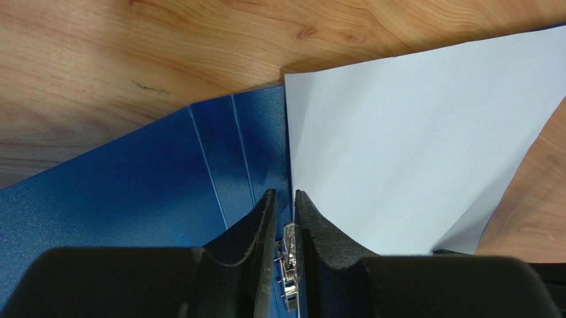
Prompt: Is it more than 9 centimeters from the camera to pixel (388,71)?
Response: Yes.

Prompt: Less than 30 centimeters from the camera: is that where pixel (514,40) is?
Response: Yes.

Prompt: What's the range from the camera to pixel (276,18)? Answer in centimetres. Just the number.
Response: 11.3

